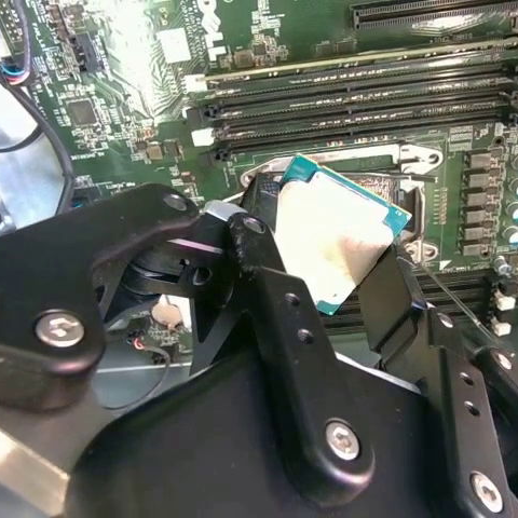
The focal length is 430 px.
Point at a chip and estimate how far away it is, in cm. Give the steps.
Pixel: (80, 110)
Edge pixels: (78, 100), (85, 125)
Apparent span = sqrt((85 - 78)^2 + (125 - 100)^2) = 26 px
Real span ≈ 1.2 cm
Distance from the camera = focal length * real span / apparent span = 430 * 1.2 / 26 = 19.8 cm
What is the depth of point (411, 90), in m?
0.196
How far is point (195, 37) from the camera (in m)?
0.188
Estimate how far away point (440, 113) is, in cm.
20.3
